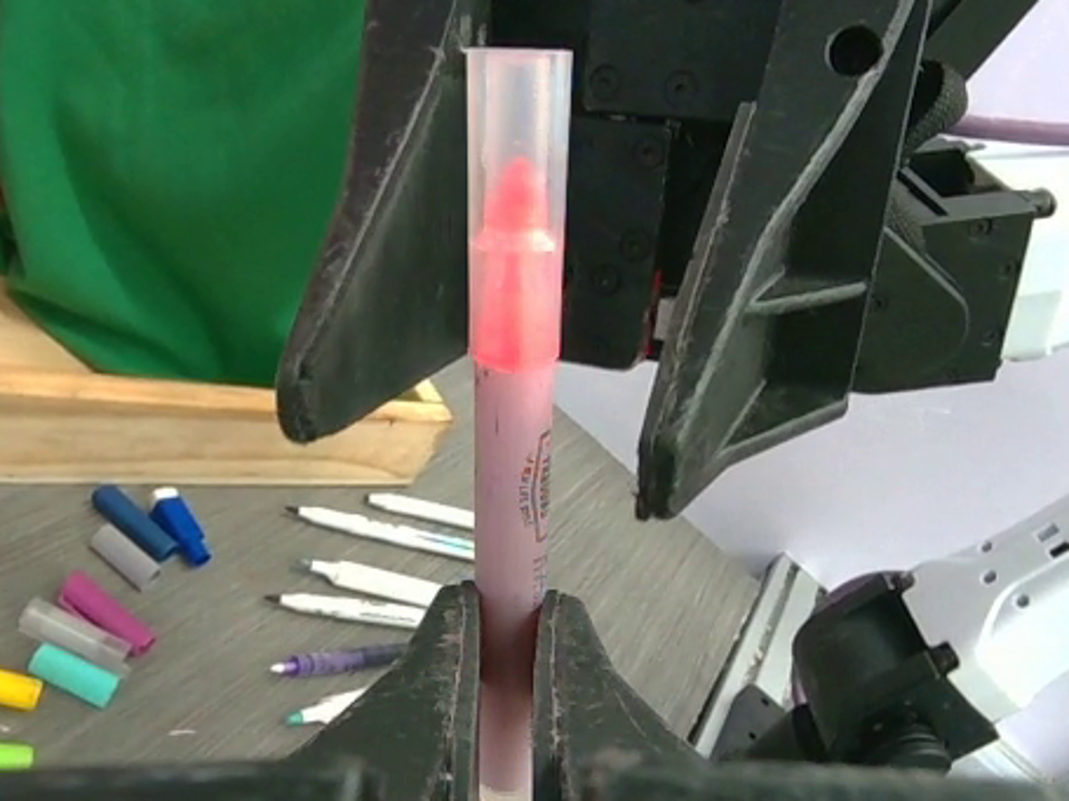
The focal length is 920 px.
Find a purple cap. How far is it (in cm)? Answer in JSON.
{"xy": [83, 597], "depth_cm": 35.7}
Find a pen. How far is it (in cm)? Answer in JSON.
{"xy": [365, 611], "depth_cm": 44.4}
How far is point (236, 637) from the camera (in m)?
0.396
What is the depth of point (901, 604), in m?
0.424
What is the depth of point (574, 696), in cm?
9.9
